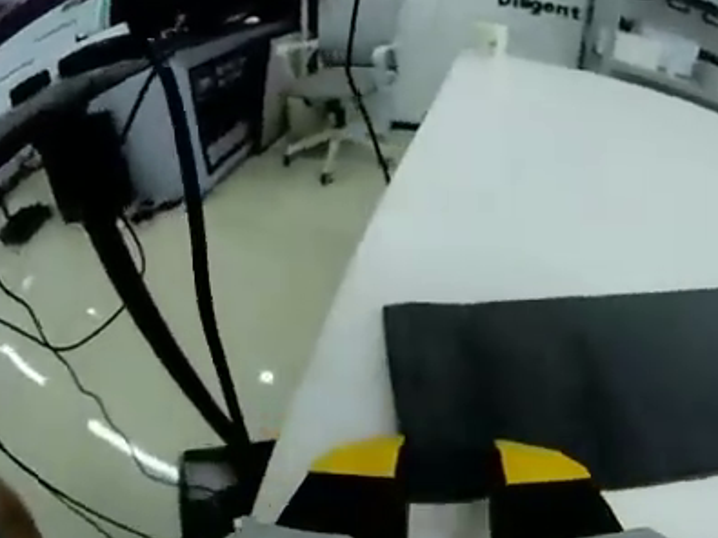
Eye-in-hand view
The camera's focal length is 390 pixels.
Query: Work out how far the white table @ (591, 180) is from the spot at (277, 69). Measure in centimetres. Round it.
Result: 194 centimetres
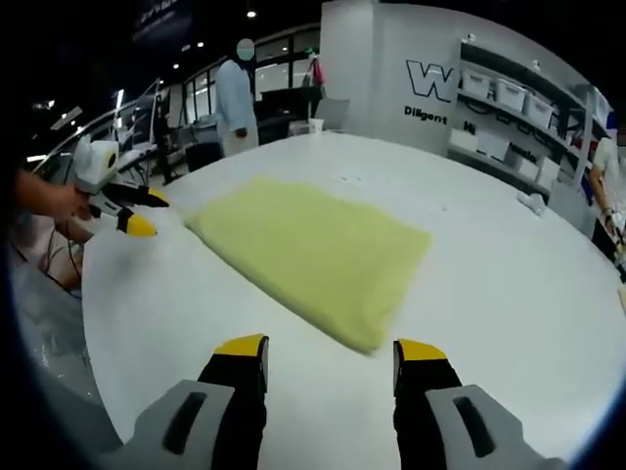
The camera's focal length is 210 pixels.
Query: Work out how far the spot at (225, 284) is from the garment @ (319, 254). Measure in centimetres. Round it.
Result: 12 centimetres
